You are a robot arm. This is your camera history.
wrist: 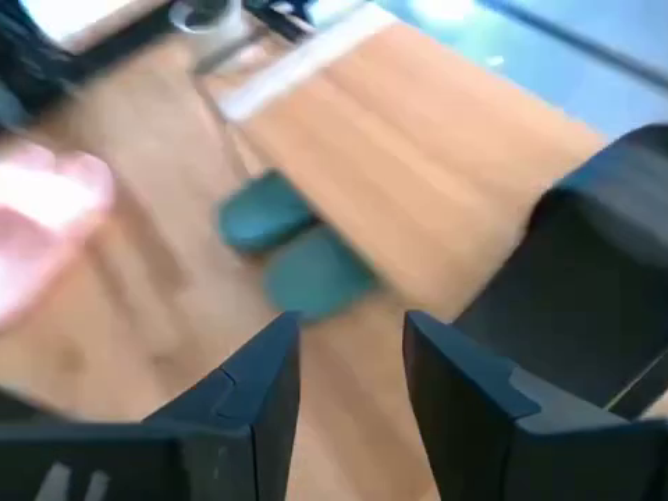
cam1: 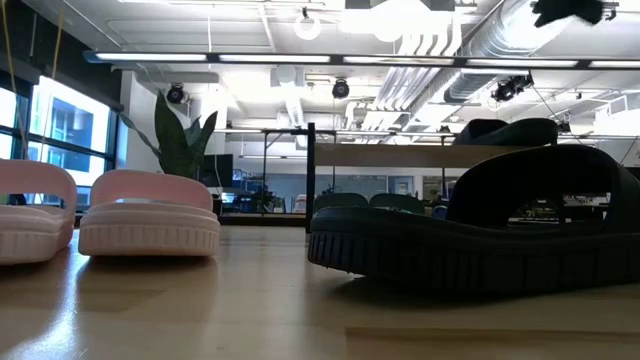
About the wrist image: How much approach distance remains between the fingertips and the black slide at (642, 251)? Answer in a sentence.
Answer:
Looking down the gripper's axis, the fingertips are behind the black slide at (642, 251) by 136 mm.
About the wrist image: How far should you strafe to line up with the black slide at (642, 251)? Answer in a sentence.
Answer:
Lining my fingers up with the black slide at (642, 251) takes a sideways move of 171 mm to the right.
